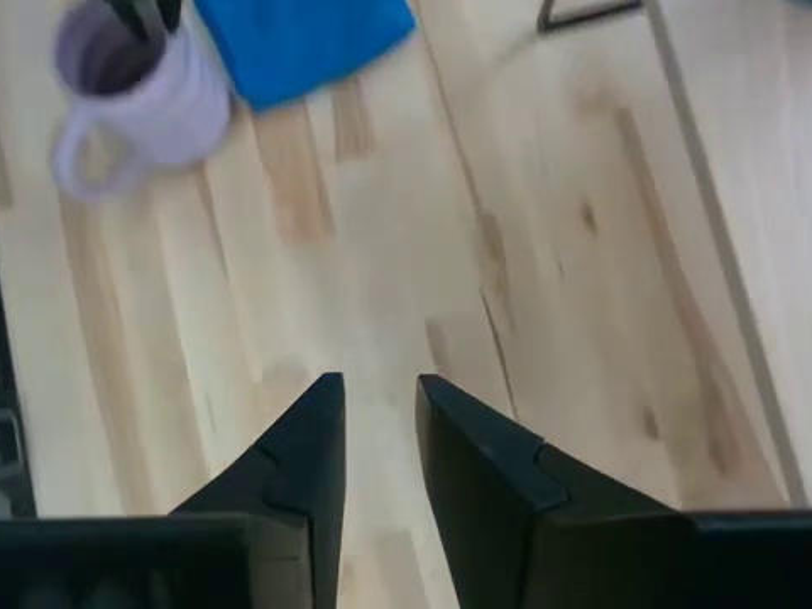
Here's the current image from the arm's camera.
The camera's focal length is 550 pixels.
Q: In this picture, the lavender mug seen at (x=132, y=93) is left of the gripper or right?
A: From what I can see, left.
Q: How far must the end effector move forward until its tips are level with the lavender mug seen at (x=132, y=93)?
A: Approximately 9.8 inches.
